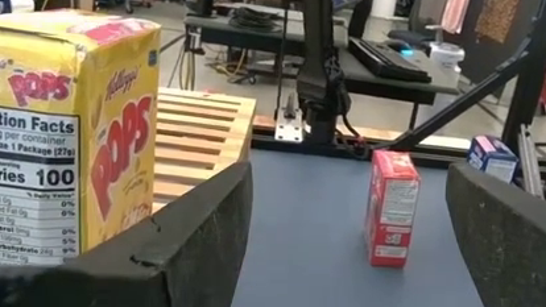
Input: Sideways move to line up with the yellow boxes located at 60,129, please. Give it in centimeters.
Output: left: 8.6 centimeters
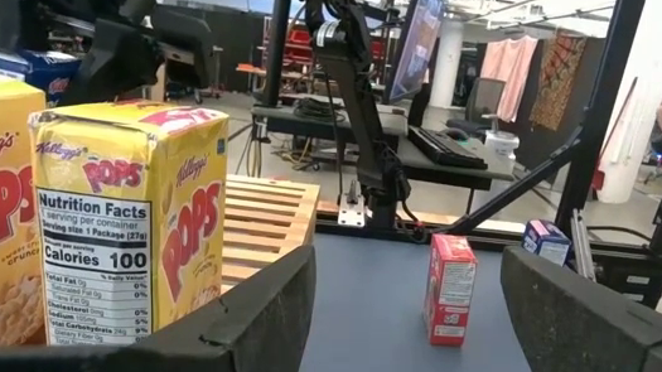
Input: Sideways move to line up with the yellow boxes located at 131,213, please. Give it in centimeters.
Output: left: 8.6 centimeters
